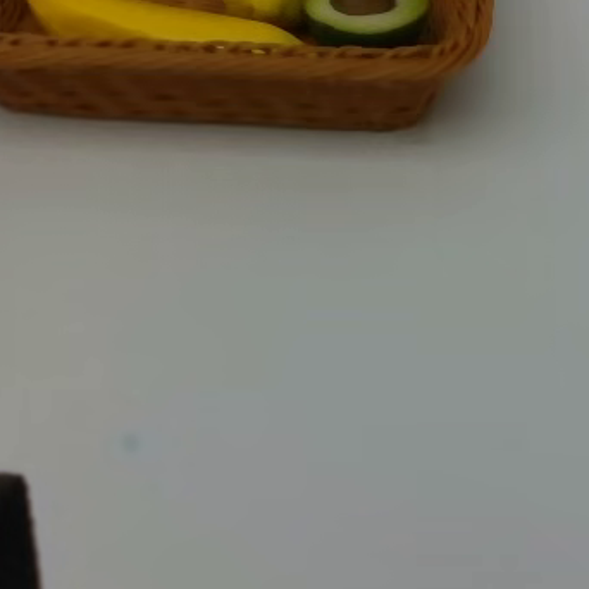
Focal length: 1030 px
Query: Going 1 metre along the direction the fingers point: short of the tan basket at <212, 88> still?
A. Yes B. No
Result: B
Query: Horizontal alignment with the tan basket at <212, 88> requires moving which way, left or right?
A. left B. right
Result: A
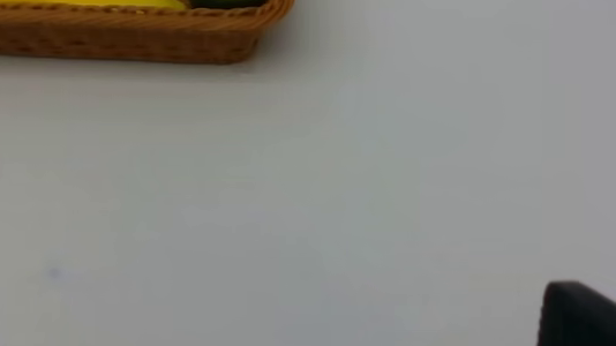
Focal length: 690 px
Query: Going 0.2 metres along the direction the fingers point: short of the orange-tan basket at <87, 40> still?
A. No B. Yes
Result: B
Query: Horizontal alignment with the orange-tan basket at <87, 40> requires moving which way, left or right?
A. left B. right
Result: A
